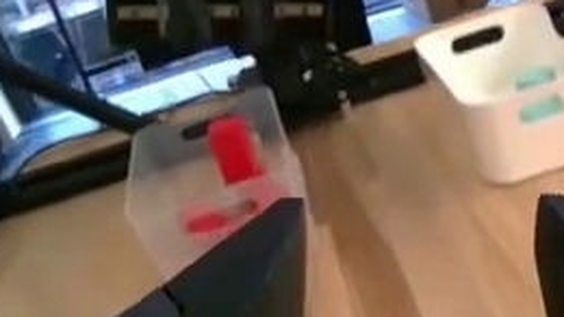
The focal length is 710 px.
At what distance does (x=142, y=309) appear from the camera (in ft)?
0.241

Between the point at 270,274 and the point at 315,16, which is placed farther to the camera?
the point at 315,16

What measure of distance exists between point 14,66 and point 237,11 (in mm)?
299

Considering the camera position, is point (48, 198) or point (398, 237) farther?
point (48, 198)

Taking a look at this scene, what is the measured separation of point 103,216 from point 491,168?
410 mm

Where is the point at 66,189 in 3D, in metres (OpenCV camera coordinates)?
(-0.242, 0.034, 0.834)

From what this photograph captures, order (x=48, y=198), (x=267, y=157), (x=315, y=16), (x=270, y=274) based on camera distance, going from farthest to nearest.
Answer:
(x=48, y=198) → (x=267, y=157) → (x=315, y=16) → (x=270, y=274)

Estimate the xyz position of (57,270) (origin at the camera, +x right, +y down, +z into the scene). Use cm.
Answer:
(-20.6, 10.2, 68.9)

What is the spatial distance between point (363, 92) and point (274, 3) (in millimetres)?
241

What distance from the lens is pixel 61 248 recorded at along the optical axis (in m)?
0.728

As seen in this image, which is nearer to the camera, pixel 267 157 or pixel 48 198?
pixel 267 157

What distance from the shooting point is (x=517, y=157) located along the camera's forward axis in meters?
0.555

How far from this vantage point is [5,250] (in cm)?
76.3

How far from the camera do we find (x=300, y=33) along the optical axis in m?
0.623

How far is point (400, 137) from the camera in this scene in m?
0.706

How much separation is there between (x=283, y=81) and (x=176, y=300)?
0.732 m

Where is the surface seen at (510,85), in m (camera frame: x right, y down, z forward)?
(0.239, -0.076, 0.709)

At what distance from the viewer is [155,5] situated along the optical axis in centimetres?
60.2

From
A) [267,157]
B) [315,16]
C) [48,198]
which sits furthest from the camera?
[48,198]

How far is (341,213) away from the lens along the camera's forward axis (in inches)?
24.23

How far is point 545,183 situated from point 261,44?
26.5 cm

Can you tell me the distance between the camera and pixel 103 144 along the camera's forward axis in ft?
2.950

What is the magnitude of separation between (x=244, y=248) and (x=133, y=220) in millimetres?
466
